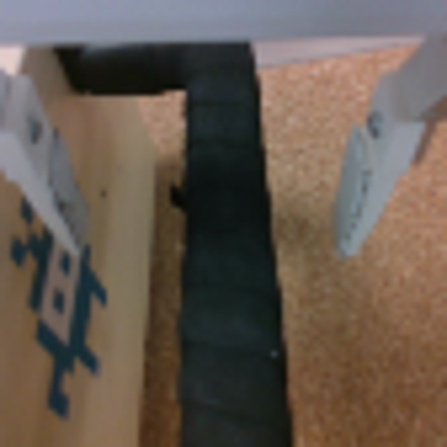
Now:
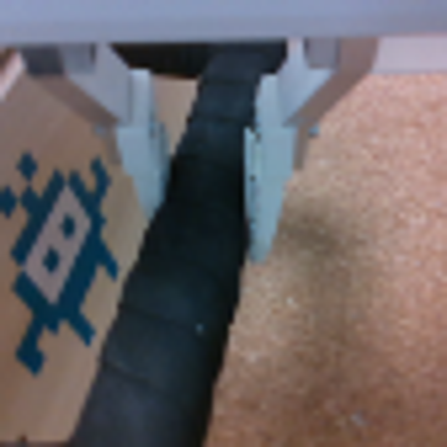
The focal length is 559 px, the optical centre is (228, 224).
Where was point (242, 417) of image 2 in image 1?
out of view
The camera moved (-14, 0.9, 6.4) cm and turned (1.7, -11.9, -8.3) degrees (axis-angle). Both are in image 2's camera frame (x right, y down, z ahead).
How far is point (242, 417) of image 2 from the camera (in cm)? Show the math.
Match in image 1: out of view, so can't triangulate
Estimated depth ≈ 27.5 cm
